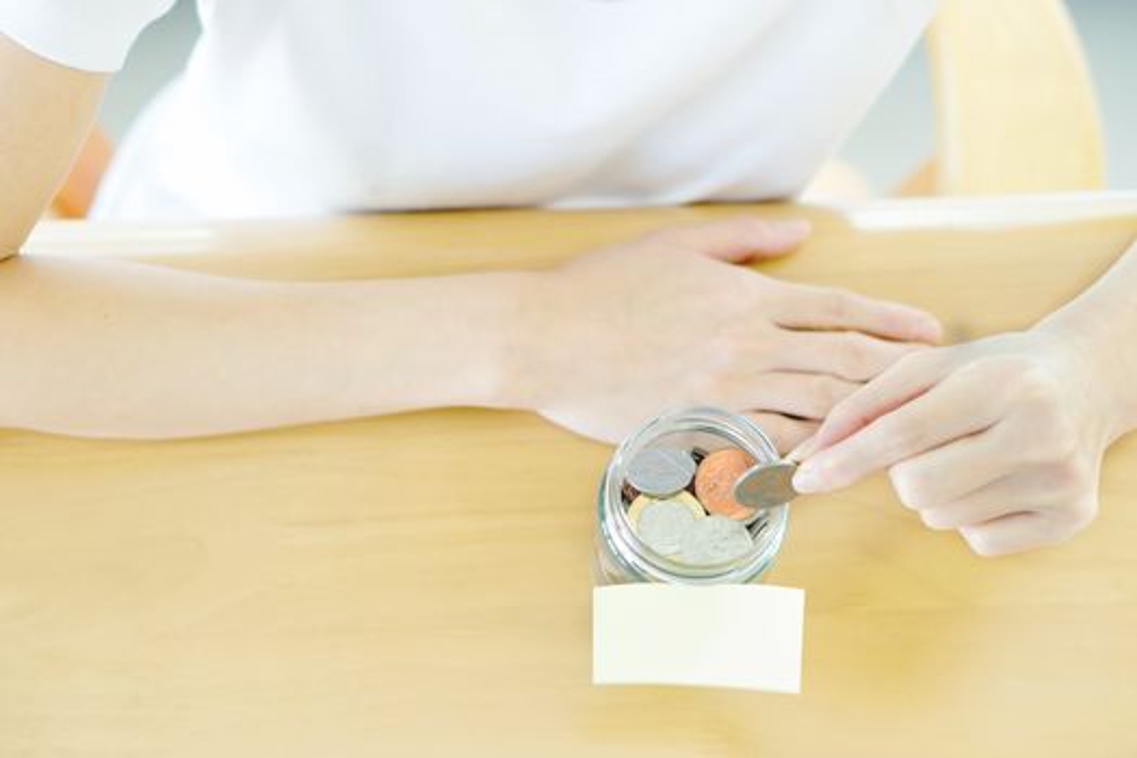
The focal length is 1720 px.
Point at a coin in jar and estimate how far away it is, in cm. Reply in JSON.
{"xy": [661, 471], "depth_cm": 61.8}
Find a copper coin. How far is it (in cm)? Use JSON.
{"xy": [722, 484], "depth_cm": 61.6}
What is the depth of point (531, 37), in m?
0.649
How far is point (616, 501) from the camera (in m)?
0.611
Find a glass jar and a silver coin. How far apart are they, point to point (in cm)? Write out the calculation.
Glass jar: pixel (687, 438), depth ≈ 62.8 cm
Silver coin: pixel (715, 540), depth ≈ 61.3 cm
Gap in the image plane ≈ 3.7 cm
Depth gap = 62.8 - 61.3 = 1.5 cm
Total distance = √(gap in the image plane² + depth gap²) = √(3.7² + 1.5²) = 4.0 cm
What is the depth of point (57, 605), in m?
0.637
